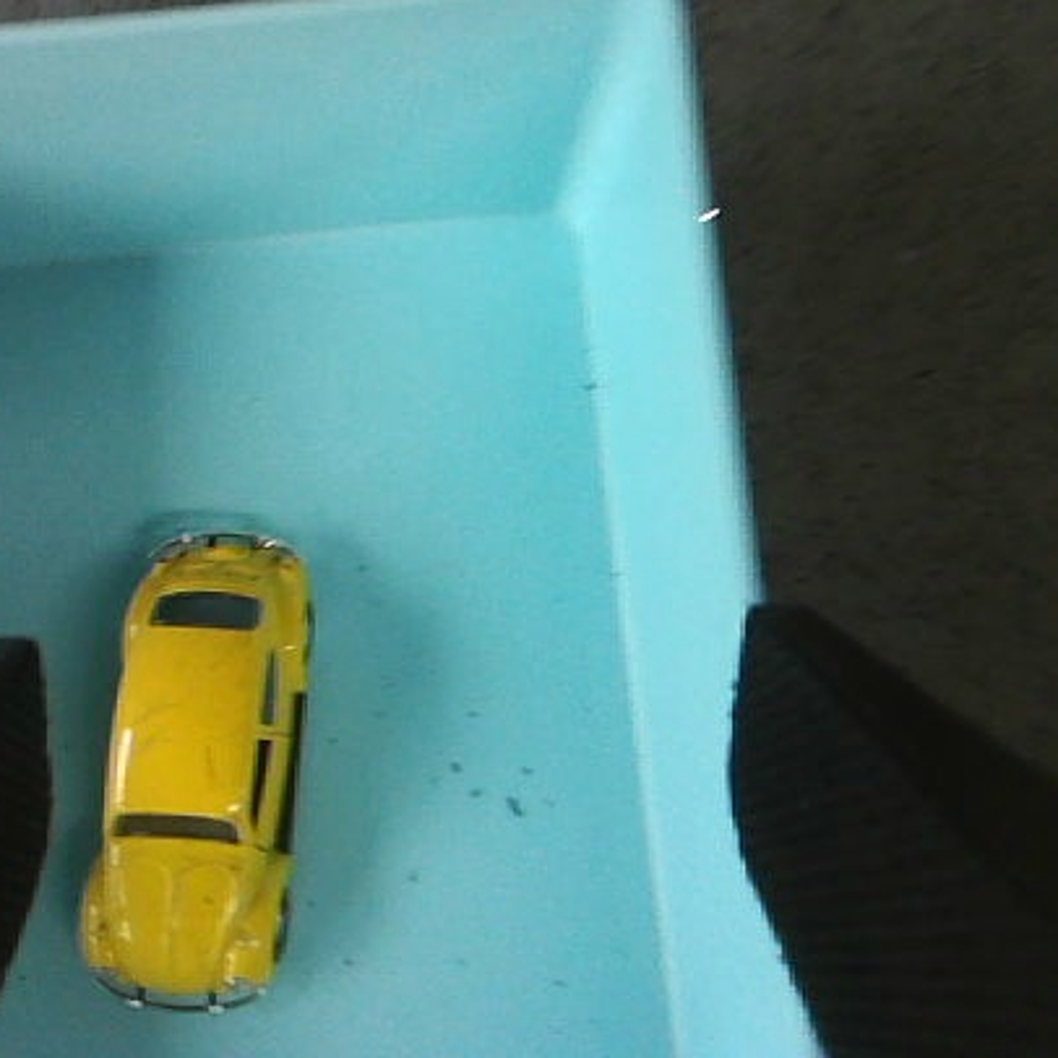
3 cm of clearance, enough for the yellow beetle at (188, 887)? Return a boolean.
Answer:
False
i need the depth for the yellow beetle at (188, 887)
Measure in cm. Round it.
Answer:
Roughly 29 cm from the viewpoint.
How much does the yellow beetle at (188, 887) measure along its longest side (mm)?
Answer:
111 mm or so.
